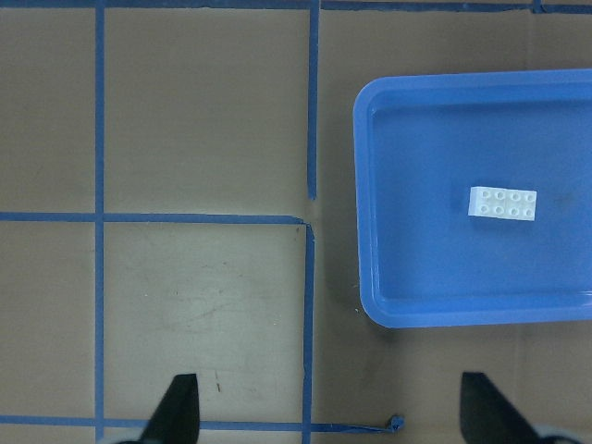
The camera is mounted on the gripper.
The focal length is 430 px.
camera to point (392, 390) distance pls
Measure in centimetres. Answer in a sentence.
Point (392, 390) sits 49cm from the camera.
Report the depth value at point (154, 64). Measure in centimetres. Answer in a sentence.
The camera is separated from point (154, 64) by 48cm.
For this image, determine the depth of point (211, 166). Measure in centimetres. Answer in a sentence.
The distance from the camera to point (211, 166) is 49cm.
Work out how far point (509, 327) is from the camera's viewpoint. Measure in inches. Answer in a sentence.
Point (509, 327) lies at roughly 19in from the camera.
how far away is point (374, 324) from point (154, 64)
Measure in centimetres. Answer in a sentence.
The 3D distance between point (154, 64) and point (374, 324) comes to 39cm.
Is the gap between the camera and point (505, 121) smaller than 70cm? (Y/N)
Y
